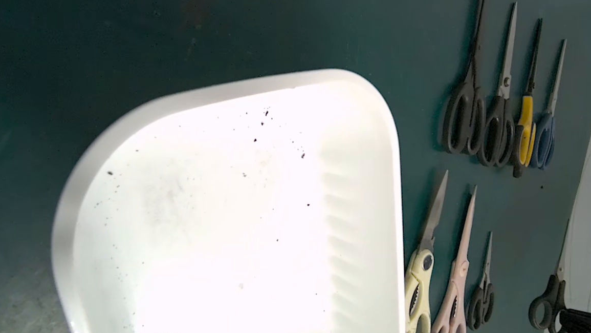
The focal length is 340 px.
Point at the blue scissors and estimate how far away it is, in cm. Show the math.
Location: (542, 153)
Edge pixels: (539, 168), (561, 42)
Size in the image = sqrt((561 - 539)**2 + (168 - 42)**2) = 128 px
Physical size ~ 16.1 cm
Distance = focal length * physical size / size in the image = 340 * 16.1 / 128 = 42.8 cm
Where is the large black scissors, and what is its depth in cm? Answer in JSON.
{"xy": [464, 109], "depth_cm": 32.1}
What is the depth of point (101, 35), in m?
0.153
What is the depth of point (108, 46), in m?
0.155
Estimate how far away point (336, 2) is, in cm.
22.6
